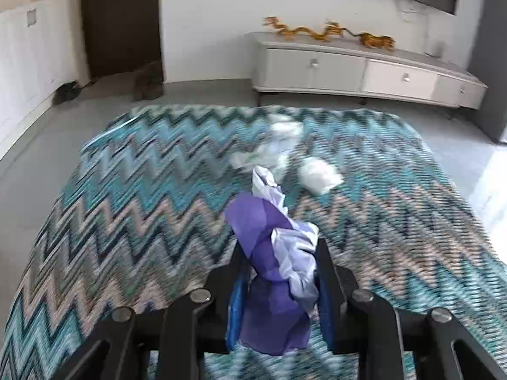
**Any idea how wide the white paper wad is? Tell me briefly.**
About 5.2 cm.

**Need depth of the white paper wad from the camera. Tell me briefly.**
Roughly 31.5 cm.

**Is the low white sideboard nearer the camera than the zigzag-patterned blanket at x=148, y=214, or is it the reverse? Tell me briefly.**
The nearer one is the zigzag-patterned blanket.

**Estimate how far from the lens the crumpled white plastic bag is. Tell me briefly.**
I'd estimate 33.2 cm.

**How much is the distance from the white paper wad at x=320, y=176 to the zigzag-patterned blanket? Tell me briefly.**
That's roughly 20.9 cm.

